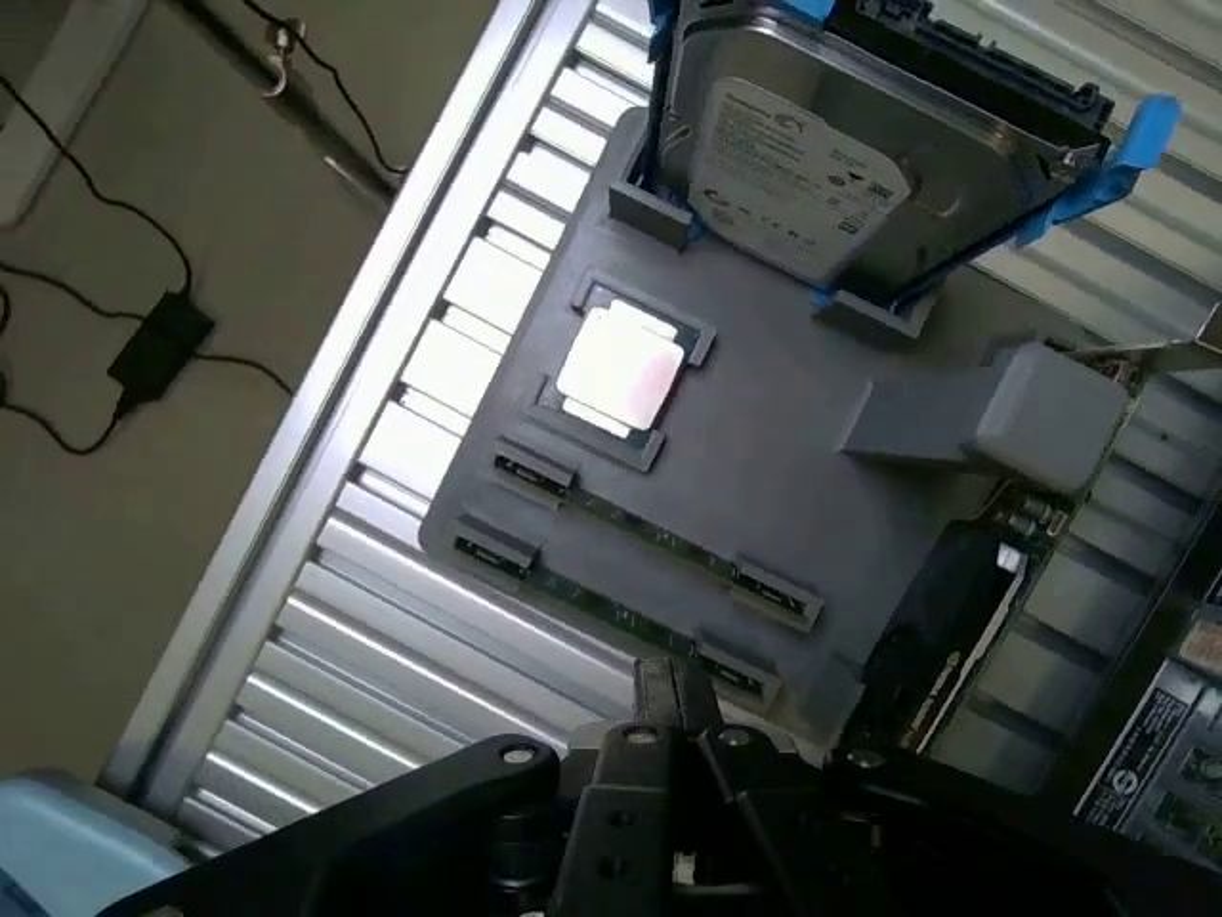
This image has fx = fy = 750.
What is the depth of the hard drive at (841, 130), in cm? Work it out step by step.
Physical size ≈ 10.1 cm
Endpoints: (669, 44), (1023, 221)
Size in the image = sqrt((1023 - 669)^2 + (221 - 44)^2) = 396 px
Depth = focal length * physical size / size in the image = 750 * 10.1 / 396 = 19.1 cm
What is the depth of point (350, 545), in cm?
32.5
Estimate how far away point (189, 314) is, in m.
1.146
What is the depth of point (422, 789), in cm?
9.4
